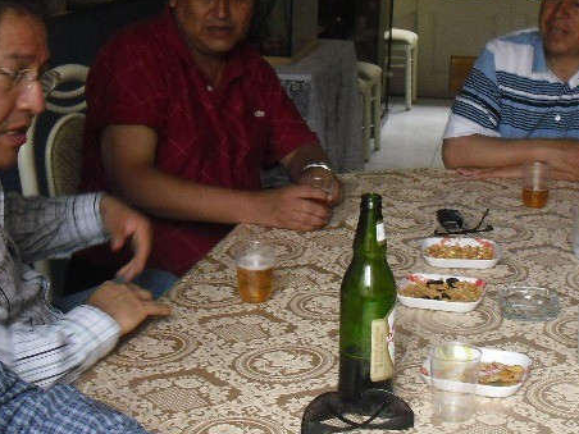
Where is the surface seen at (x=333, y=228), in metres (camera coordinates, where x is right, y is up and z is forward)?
(0.09, -0.02, 2.44)

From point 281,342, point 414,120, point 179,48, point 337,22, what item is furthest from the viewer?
point 414,120

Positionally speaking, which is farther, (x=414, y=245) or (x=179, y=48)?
(x=179, y=48)

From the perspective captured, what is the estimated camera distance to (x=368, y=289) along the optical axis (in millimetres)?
1567

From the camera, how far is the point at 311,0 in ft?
19.1

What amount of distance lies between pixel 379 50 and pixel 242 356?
227 inches

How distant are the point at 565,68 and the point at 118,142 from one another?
1.17 m

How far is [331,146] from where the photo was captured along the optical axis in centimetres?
547

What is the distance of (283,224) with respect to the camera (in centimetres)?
244

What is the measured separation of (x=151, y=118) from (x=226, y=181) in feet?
0.86

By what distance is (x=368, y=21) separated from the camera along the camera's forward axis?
7126mm

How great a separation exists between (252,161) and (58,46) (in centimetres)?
118

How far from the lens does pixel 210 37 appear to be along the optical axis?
287 centimetres

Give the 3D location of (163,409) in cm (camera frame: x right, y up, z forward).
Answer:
(-16, -25, 156)

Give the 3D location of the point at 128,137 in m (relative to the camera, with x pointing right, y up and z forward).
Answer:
(-0.37, 0.18, 2.76)

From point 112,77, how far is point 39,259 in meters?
0.63

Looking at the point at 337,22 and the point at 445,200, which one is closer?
the point at 445,200

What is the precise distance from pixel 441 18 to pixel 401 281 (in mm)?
6999

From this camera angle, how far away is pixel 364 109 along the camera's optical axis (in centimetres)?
637

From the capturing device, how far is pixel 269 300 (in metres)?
1.99

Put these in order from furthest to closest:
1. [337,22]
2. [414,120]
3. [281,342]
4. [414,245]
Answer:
[414,120], [337,22], [414,245], [281,342]

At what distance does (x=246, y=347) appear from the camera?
1.77 meters

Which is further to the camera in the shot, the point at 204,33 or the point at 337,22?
the point at 337,22
